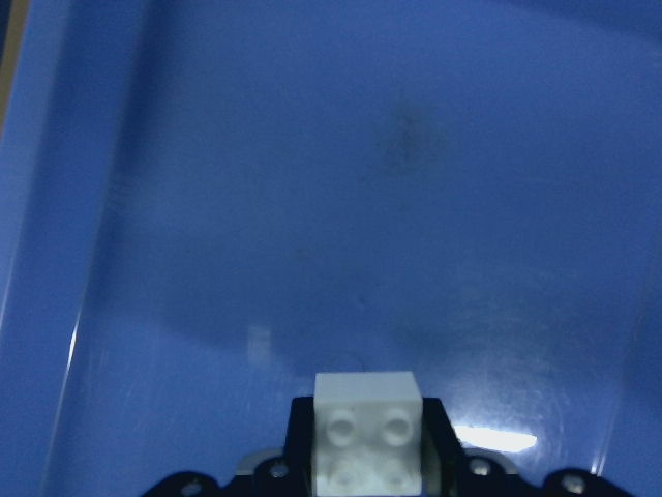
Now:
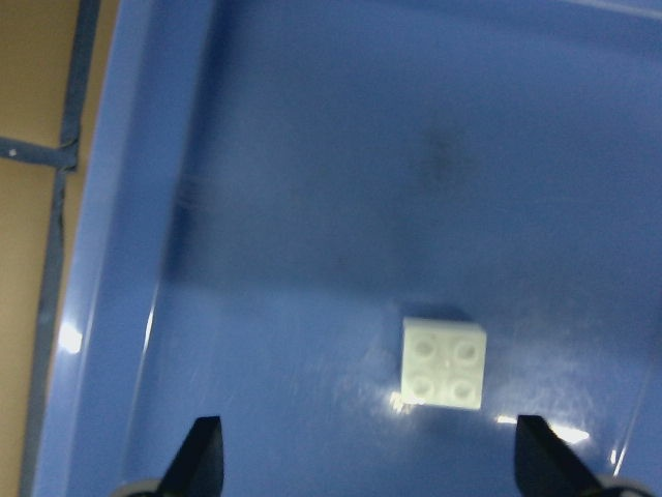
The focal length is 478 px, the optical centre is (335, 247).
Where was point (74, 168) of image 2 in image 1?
out of view
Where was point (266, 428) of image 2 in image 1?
out of view
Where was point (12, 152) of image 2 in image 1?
out of view
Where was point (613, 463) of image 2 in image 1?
out of view
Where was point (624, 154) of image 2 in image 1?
[597, 184]
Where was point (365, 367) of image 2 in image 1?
hidden
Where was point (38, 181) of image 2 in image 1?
out of view
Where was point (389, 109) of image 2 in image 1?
[325, 134]
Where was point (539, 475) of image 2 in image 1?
on the gripper
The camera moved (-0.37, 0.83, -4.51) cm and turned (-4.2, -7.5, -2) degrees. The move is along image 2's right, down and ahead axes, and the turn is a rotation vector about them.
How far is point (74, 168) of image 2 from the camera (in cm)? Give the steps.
In image 1: out of view, so can't triangulate
Estimated depth ~ 25.0 cm
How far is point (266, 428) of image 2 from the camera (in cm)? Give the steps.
In image 1: out of view, so can't triangulate
Estimated depth ~ 25.1 cm
